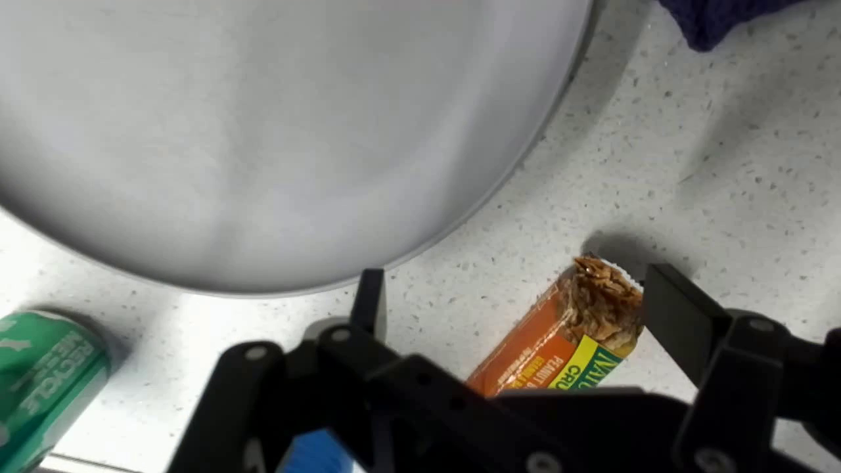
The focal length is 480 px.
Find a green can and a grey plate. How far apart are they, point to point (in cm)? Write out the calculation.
Green can: pixel (54, 353), depth ≈ 21.7 cm
Grey plate: pixel (255, 145), depth ≈ 19.8 cm
Difference across the image ≈ 13.2 cm
Depth difference = 21.7 - 19.8 = 1.9 cm
Straight-line distance = √(difference across the image² + depth difference²) = √(13.2² + 1.9²) = 13.3 cm
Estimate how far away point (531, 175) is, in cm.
20.0
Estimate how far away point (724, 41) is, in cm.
17.7
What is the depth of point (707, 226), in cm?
20.8
